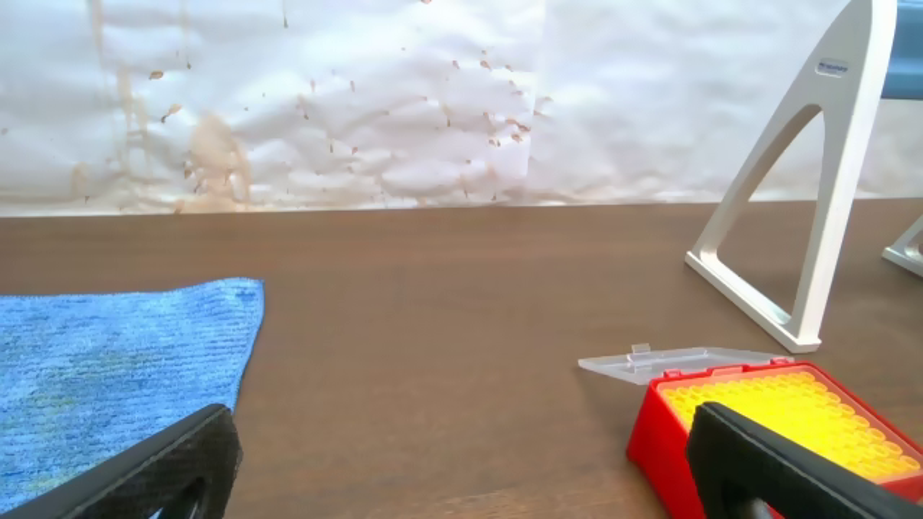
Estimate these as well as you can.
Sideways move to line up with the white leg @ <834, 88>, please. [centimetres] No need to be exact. Right 28 centimetres.
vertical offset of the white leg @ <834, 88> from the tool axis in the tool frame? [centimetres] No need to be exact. Up 3 centimetres.
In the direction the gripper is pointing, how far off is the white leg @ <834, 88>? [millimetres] 333 millimetres.
